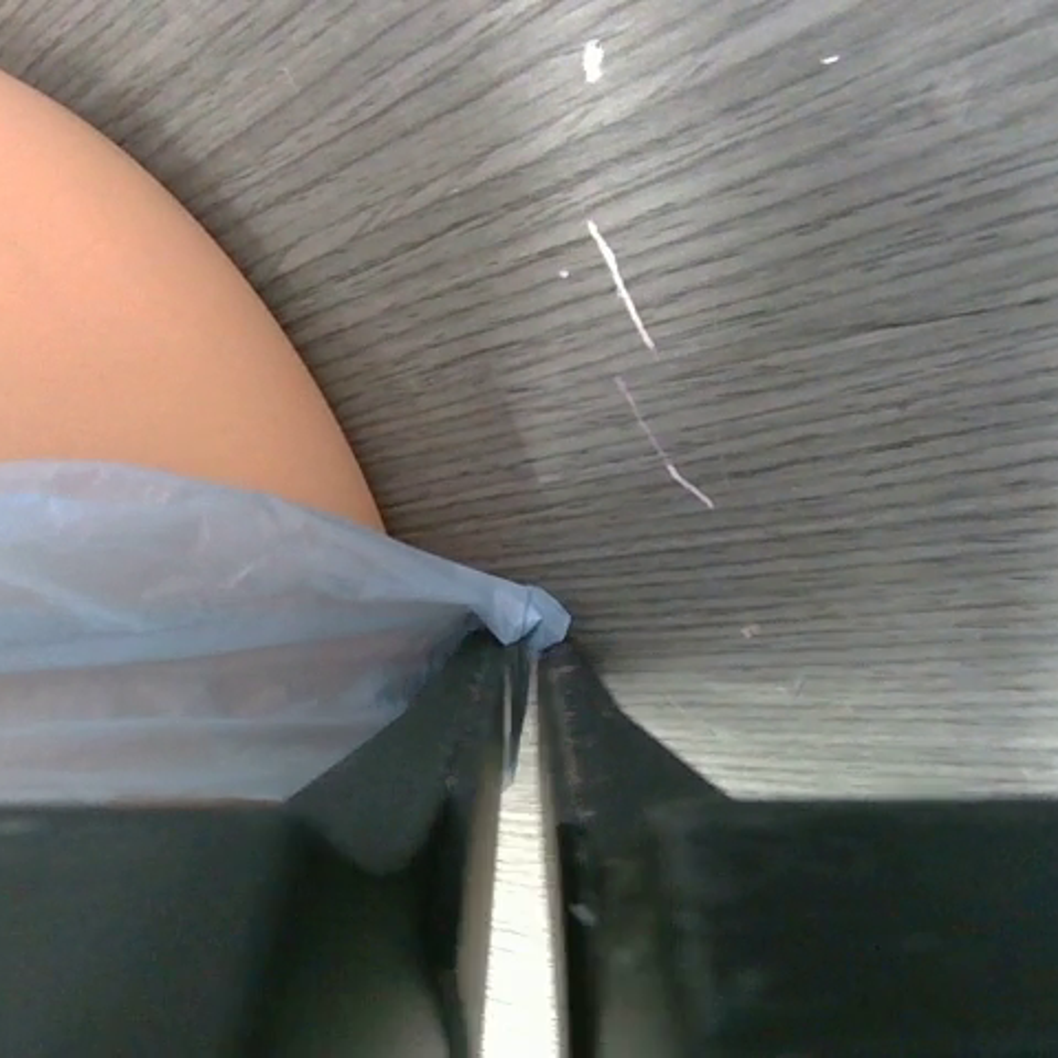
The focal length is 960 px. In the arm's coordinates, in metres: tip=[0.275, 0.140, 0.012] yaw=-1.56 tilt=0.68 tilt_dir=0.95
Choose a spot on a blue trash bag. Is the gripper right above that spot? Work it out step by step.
Blue trash bag: at (89, 633)
Where the gripper would land: (516, 656)
Error right in the image ≈ -0.031 m
Error up in the image ≈ 0.021 m
Image right, in the arm's axes = (cos(yaw), sin(yaw)) = (cos(-1.56), sin(-1.56)) = (0.011, -1.000)
Image up, in the arm's axes = (-sin(yaw), cos(yaw)) = (1.000, 0.011)
Move = error right · image right + error up · image up = -0.031 · (0.011, -1.000) + 0.021 · (1.000, 0.011) = (0.021, 0.031) m
Target = tip + move = (0.275, 0.140) + (0.021, 0.031) = (0.296, 0.171) m
Distance to move = √(0.021² + 0.031²) = 0.037 m
Lined up (within 0.02 m)? 0.037 ≥ 0.02, so no
